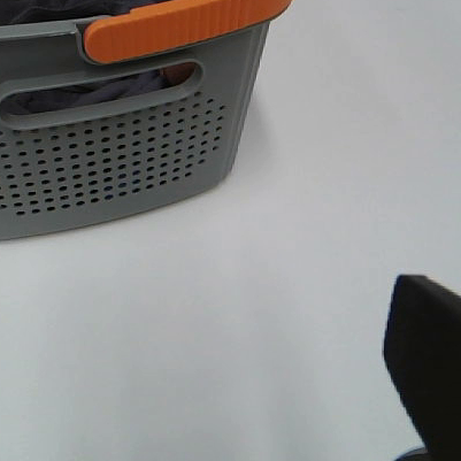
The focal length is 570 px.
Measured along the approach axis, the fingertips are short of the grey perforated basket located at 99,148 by 9.4 inches.
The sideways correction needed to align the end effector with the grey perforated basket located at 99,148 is 1.5 inches left.
